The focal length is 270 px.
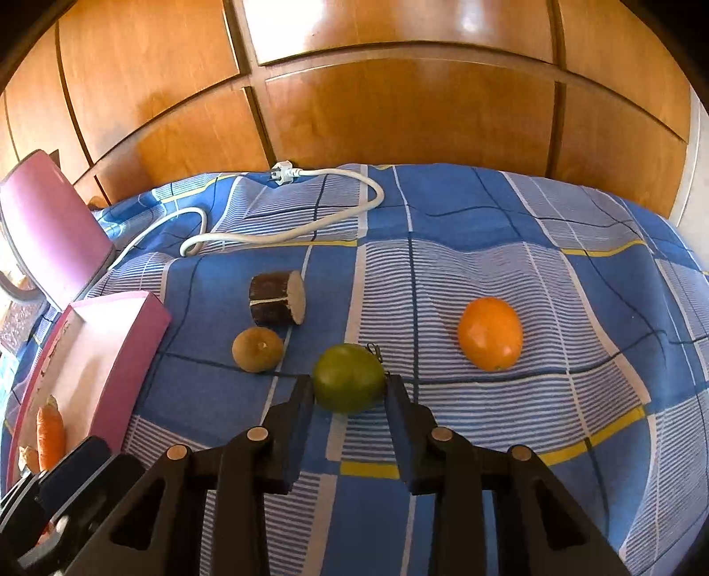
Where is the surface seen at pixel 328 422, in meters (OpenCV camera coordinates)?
(-0.010, 0.055, 0.125)

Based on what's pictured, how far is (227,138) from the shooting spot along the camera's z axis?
289 millimetres

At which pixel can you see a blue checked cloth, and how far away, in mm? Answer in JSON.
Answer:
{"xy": [554, 266], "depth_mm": 163}

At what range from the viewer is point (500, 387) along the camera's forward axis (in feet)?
0.392

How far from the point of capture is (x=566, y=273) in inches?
6.17

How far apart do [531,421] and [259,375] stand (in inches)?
5.85

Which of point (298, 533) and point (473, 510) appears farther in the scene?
point (298, 533)

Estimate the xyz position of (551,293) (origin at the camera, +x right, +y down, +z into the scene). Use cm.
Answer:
(13.8, -1.0, 14.8)

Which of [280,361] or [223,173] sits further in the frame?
[223,173]

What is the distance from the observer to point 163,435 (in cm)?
12.3

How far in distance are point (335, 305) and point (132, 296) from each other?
0.535 feet

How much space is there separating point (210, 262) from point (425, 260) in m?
0.170

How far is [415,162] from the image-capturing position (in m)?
0.302

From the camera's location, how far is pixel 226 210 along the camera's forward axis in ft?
0.928

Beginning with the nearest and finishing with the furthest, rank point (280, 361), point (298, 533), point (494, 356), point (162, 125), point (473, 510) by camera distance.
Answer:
point (473, 510), point (298, 533), point (494, 356), point (280, 361), point (162, 125)

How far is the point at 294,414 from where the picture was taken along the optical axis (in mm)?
88

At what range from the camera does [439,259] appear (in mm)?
180

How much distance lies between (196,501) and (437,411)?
4.25 inches
